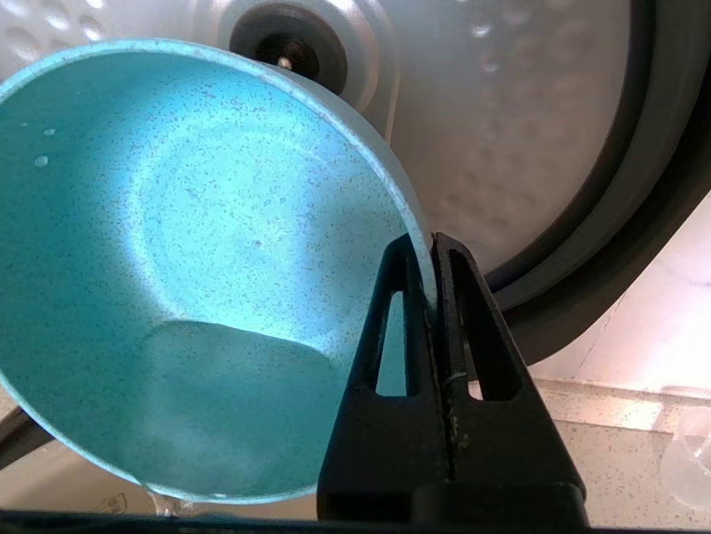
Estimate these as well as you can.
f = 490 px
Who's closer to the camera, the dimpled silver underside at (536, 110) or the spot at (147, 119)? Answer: the spot at (147, 119)
